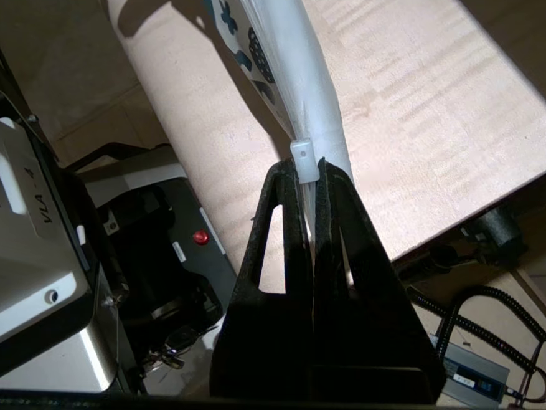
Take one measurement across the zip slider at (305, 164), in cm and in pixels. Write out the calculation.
Actual size ≈ 1.3 cm
Edges: (299, 141), (310, 182)
Size in the image = √((310 - 299)² + (182 - 141)²) = 42 px
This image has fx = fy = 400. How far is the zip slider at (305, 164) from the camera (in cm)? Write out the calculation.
Depth = focal length · actual size / size in the image = 400 · 1.3 / 42 = 12.4 cm
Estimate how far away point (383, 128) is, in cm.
24.3
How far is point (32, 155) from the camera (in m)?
0.399
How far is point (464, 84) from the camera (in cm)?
24.2
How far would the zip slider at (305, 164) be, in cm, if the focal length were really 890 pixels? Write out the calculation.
Depth = focal length · actual size / size in the image = 890 · 1.3 / 42 = 27.5 cm
